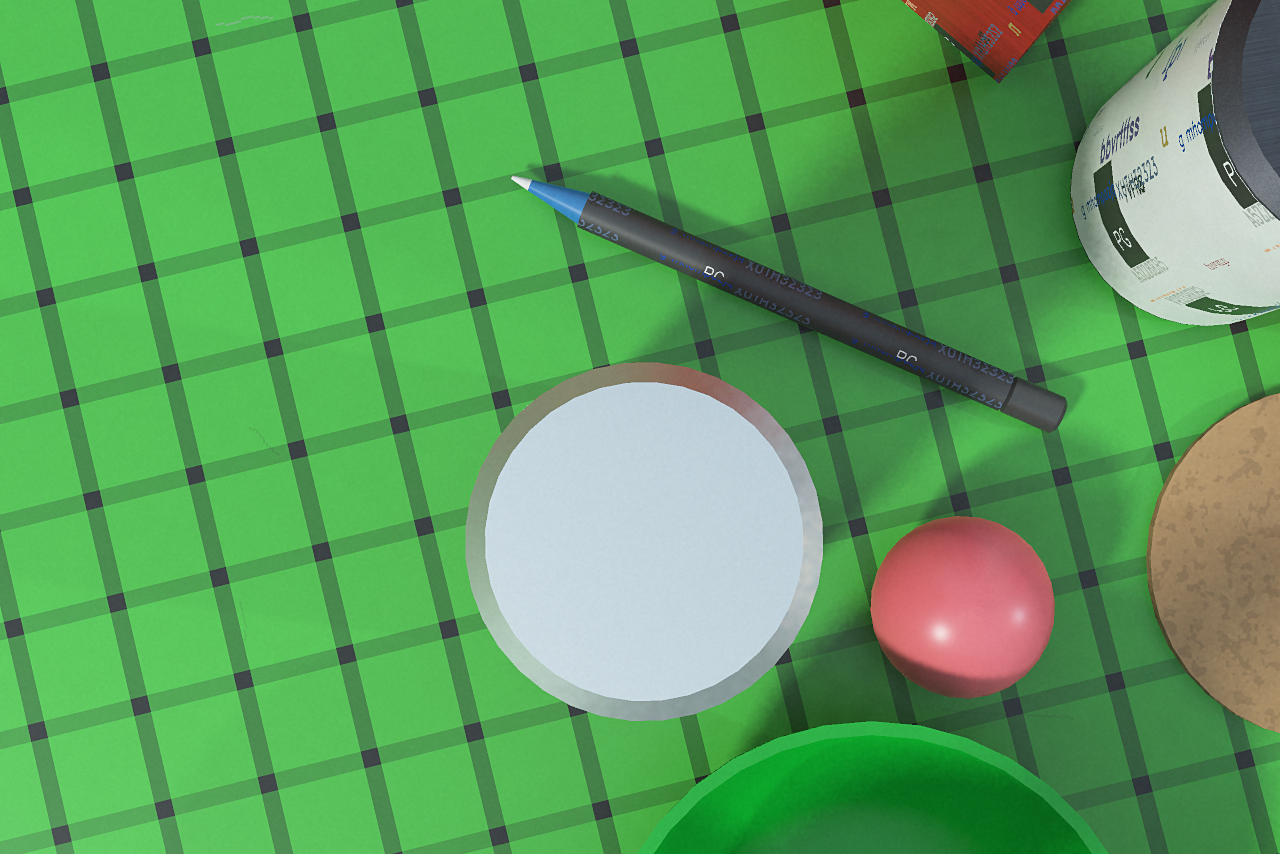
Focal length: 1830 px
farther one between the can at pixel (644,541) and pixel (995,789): pixel (995,789)
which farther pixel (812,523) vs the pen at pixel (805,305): the pen at pixel (805,305)
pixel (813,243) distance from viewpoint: 45.9 cm
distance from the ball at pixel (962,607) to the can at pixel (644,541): 10.8 cm
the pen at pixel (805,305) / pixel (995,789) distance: 12.3 cm
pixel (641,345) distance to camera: 45.7 cm
